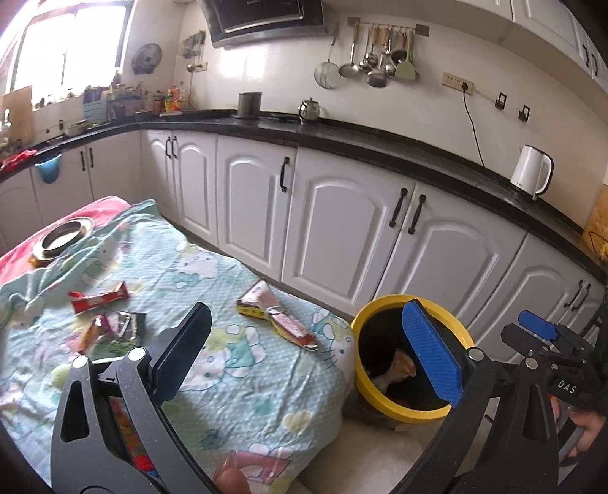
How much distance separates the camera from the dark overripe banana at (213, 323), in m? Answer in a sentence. This image doesn't seem to have a dark overripe banana in it.
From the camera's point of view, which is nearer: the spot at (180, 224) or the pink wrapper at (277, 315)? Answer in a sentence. The pink wrapper at (277, 315) is in front.
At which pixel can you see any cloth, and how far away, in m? (236, 380), 0.225 metres
